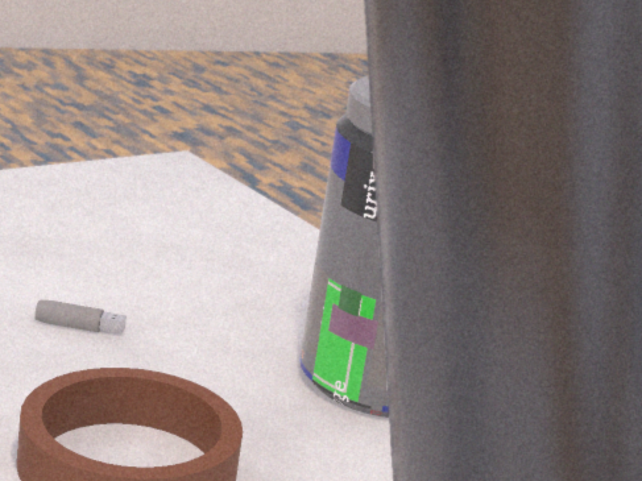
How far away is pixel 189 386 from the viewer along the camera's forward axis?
0.64 metres

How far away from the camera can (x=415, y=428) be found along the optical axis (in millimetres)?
253

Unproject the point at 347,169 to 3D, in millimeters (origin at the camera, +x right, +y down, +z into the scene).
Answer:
(12, -32, 659)

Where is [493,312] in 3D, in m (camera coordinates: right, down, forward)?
(0.027, 0.011, 0.228)

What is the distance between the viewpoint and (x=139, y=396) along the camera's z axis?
0.64 m

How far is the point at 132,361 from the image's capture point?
703 mm

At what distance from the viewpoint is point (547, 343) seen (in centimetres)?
22.5

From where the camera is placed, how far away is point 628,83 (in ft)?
0.68

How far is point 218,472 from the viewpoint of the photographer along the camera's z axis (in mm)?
582

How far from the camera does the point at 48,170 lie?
936 millimetres

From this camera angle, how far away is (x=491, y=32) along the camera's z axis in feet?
0.69

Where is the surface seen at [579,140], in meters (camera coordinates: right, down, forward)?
(0.037, -0.014, 0.210)
